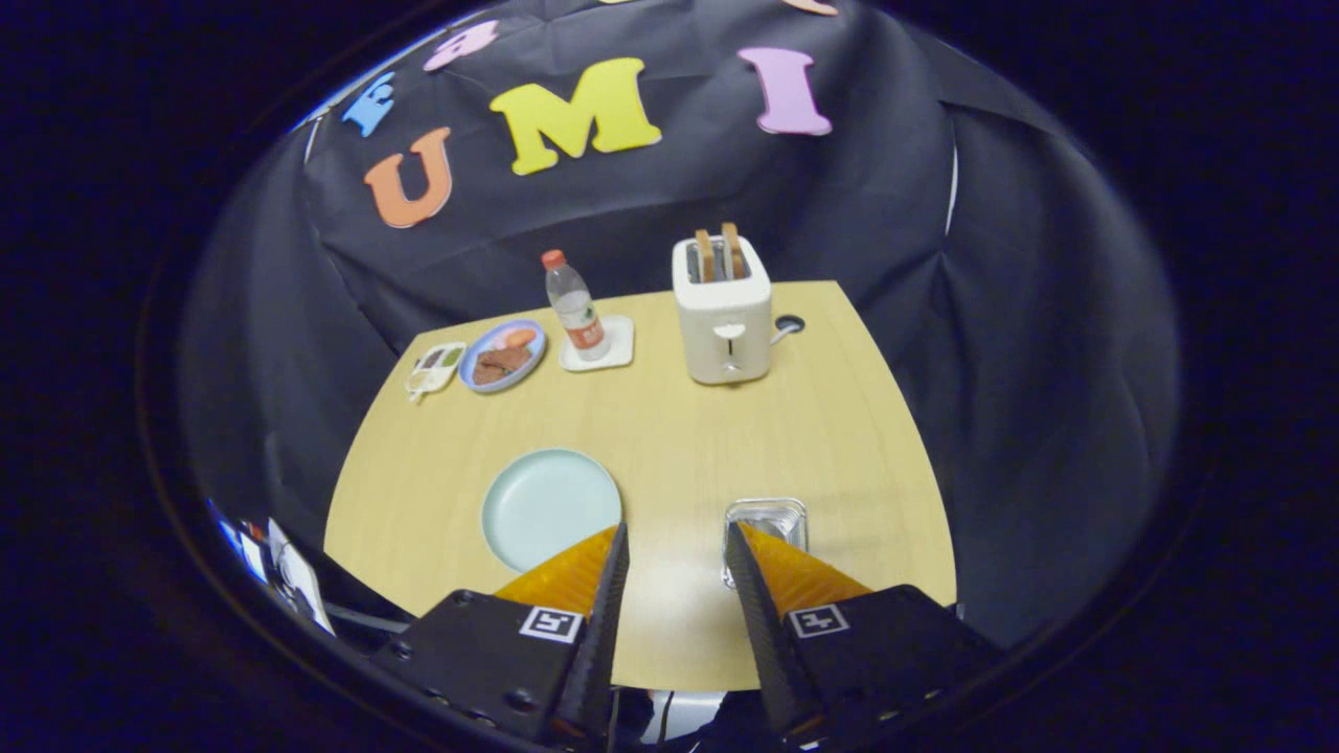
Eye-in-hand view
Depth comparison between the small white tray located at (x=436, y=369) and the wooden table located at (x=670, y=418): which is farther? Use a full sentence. For the small white tray located at (x=436, y=369) versus the wooden table located at (x=670, y=418), the deeper object is the small white tray.
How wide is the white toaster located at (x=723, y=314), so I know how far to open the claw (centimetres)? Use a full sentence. Measured across, the white toaster located at (x=723, y=314) comes to 11.5 centimetres.
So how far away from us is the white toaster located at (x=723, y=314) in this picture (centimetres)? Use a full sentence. The white toaster located at (x=723, y=314) is at a depth of 39.5 centimetres.
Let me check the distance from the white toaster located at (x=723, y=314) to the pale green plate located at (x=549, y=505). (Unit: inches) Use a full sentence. The actual distance between the white toaster located at (x=723, y=314) and the pale green plate located at (x=549, y=505) is close to 14.2 inches.
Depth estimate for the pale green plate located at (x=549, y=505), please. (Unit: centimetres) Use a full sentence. The pale green plate located at (x=549, y=505) is at a depth of 39.8 centimetres.
